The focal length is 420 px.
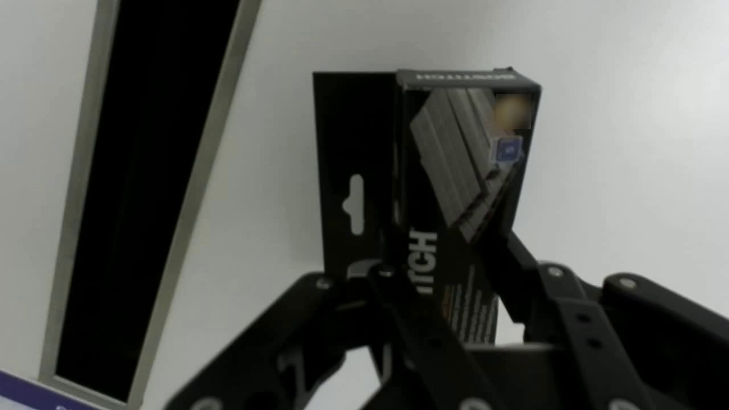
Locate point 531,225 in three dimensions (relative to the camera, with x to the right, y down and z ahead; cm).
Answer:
(8.2, 0.9, 21.0)

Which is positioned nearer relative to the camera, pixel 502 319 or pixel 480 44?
pixel 480 44

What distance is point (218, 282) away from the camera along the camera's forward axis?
0.802ft

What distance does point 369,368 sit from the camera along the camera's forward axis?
0.831 ft

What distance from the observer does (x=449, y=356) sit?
0.083 m

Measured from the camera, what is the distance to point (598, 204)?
0.202 meters

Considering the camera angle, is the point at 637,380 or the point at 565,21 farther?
the point at 565,21

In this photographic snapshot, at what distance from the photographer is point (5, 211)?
0.244m

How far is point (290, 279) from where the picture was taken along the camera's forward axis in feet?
0.780

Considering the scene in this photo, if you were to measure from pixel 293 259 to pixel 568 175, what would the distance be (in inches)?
5.83

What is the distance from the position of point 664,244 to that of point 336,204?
0.162 m

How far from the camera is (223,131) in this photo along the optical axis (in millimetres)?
210

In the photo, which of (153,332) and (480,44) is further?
(153,332)

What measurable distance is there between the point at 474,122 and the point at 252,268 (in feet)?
0.522

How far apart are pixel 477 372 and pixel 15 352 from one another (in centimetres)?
34.0

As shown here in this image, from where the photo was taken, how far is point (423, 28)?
182 mm

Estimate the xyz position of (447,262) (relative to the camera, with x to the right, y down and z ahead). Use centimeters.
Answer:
(2.9, 2.0, 15.1)
